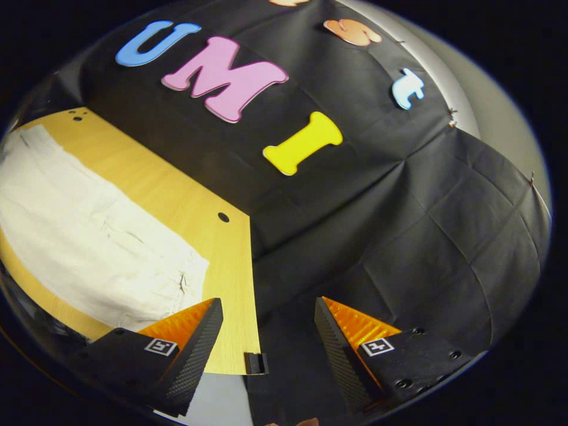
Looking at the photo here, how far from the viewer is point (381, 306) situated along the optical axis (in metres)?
0.588

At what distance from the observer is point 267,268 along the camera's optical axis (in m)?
0.872

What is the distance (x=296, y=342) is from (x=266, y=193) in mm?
776

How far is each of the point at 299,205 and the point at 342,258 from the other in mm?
326

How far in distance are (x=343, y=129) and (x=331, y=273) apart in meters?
0.655

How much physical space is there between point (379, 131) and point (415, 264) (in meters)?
0.604

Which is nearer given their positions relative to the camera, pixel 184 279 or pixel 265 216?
pixel 184 279

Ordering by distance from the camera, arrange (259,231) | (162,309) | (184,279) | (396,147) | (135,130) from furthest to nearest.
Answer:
(259,231)
(396,147)
(135,130)
(184,279)
(162,309)

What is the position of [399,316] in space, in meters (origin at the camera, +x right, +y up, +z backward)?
(0.457, -0.442, -0.528)

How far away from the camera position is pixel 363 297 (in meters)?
0.646

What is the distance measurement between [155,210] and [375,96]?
2.844ft

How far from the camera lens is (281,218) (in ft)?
2.872

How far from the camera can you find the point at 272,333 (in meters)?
0.737

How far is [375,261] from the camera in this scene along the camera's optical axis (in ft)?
2.247

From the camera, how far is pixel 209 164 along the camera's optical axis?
665 millimetres

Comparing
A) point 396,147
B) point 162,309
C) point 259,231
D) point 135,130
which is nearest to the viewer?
point 162,309

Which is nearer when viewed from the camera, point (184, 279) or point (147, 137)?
point (184, 279)

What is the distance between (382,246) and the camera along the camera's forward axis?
2.268 feet

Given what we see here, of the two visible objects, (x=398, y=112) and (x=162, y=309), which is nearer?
(x=162, y=309)

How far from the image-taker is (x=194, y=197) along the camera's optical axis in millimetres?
646

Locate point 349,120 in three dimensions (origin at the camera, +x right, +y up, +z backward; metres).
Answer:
(0.248, 0.384, -0.590)

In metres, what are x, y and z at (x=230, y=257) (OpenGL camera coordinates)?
(-0.166, -0.159, -0.560)

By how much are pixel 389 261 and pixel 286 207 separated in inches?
20.42
